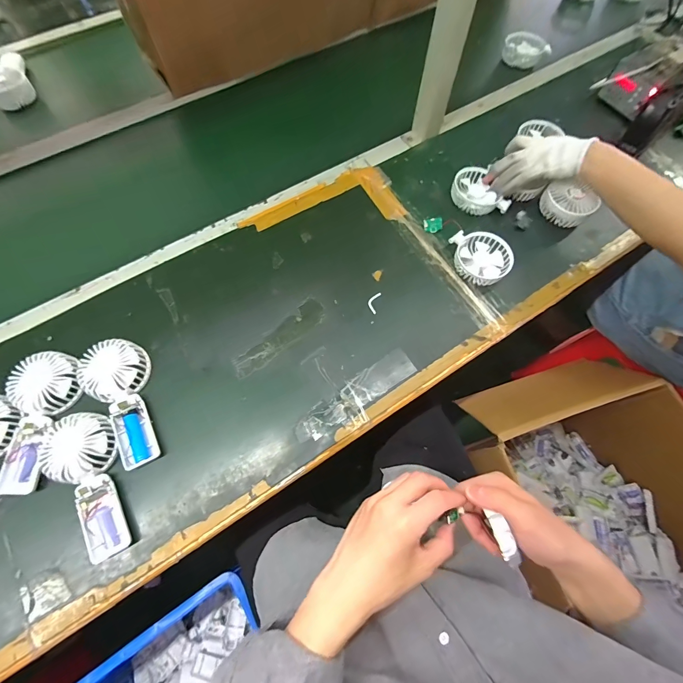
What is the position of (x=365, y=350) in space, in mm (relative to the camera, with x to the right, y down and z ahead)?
(37, 14, 522)

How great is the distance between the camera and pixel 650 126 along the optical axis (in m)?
0.611

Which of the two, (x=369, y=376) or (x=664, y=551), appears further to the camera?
(x=664, y=551)

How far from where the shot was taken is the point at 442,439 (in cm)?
61.8

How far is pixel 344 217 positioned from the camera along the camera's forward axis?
2.022 feet

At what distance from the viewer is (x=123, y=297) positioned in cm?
54.1

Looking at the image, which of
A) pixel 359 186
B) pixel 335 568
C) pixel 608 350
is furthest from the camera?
pixel 608 350

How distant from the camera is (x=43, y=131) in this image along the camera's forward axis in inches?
31.59

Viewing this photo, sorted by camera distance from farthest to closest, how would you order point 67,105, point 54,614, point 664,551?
point 67,105 > point 664,551 > point 54,614

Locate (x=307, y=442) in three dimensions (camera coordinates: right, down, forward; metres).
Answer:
(-0.047, 0.139, 0.472)

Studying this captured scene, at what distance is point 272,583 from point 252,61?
3.241 ft

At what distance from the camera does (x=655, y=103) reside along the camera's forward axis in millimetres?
582

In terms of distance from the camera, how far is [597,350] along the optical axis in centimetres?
98.4

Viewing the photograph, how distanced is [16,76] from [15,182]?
0.723 ft

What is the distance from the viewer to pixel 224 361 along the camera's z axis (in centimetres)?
51.1

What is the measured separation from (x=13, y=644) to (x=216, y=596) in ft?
1.959

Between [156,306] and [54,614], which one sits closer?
[54,614]

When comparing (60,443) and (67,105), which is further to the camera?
(67,105)

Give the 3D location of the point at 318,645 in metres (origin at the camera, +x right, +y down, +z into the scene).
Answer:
(-0.019, 0.246, 0.276)

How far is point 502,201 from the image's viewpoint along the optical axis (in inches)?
23.29

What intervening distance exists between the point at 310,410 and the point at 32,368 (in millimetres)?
386

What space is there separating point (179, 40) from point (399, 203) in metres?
0.515

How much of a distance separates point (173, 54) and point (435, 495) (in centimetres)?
86.5
